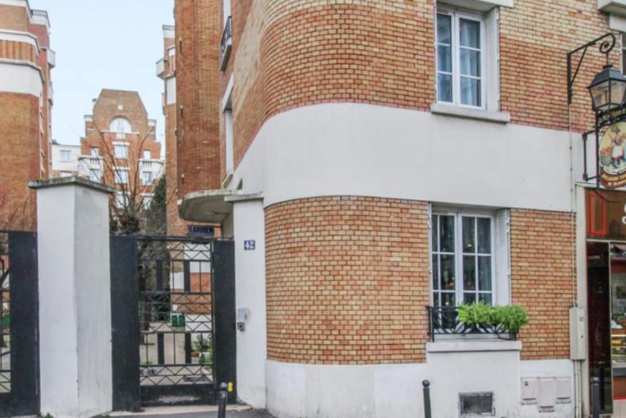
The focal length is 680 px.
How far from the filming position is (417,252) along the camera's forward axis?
33.3 feet

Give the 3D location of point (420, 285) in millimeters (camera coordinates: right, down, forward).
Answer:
(1536, 1110, 10126)

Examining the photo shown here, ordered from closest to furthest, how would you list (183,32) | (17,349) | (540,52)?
(17,349), (540,52), (183,32)

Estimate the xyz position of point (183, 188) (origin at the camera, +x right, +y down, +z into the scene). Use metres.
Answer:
(-5.43, -0.86, 28.19)

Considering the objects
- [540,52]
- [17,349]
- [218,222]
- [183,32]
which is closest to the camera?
[17,349]

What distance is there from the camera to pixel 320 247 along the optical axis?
9.72m

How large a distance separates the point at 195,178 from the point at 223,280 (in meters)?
16.4

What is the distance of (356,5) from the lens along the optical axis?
9874 mm

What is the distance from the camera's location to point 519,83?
36.5 feet

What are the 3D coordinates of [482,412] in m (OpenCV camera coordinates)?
(2.47, 2.97, 10.37)

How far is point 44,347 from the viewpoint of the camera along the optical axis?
944cm

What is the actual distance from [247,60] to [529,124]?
5.30 m

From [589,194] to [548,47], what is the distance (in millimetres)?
2475

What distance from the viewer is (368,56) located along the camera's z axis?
9921 mm

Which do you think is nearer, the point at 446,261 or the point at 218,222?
the point at 446,261

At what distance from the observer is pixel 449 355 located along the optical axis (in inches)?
398

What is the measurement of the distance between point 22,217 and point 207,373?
22.4 meters

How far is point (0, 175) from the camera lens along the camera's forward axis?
48.1 m

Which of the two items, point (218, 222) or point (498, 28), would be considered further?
point (218, 222)

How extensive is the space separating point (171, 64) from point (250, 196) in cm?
4263

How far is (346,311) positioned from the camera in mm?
9627

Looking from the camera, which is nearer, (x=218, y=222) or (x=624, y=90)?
(x=624, y=90)

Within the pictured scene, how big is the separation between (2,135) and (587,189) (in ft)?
154
